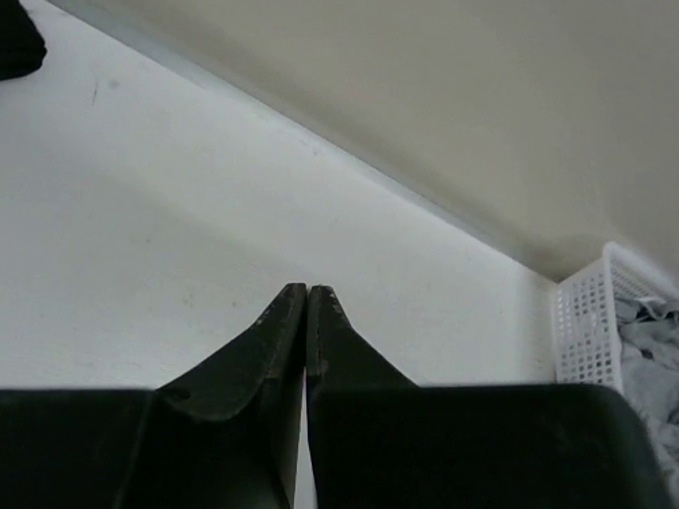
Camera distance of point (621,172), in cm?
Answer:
Somewhere near 58.9 cm.
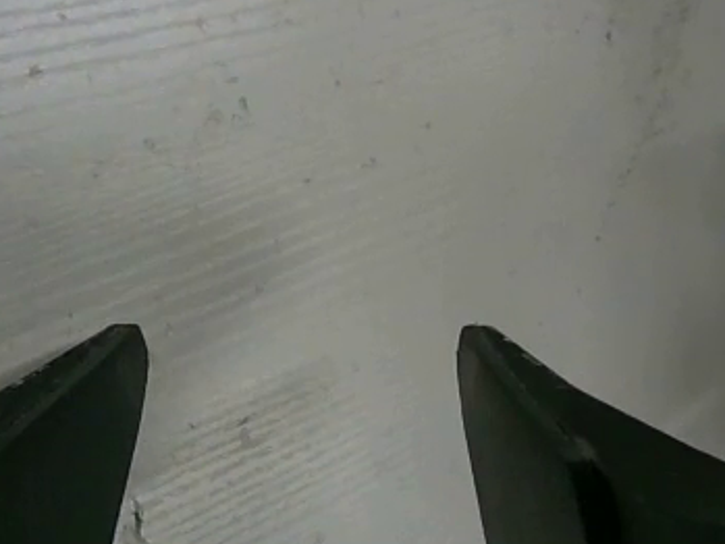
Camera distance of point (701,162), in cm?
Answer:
Somewhere near 26.8 cm.
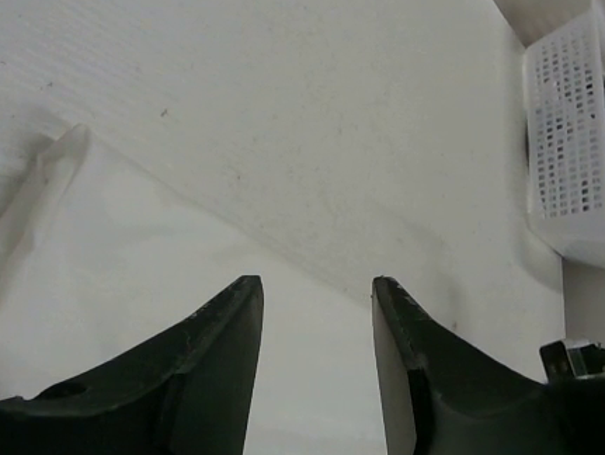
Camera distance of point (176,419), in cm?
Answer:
Somewhere near 7.6 cm.
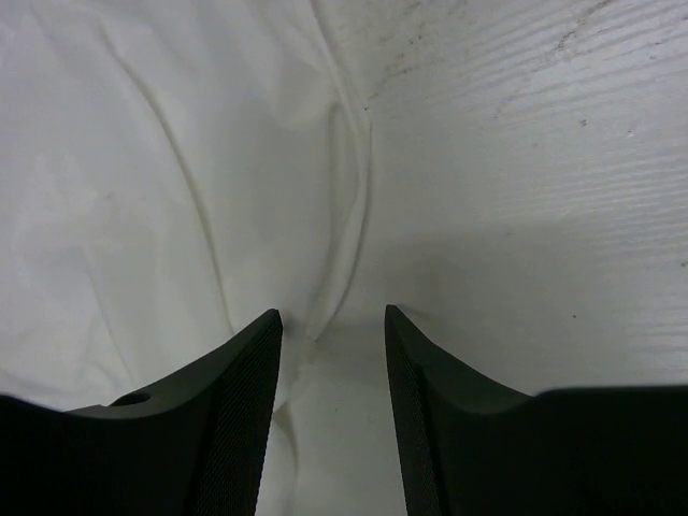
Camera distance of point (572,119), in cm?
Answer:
Somewhere near 12.2 cm.
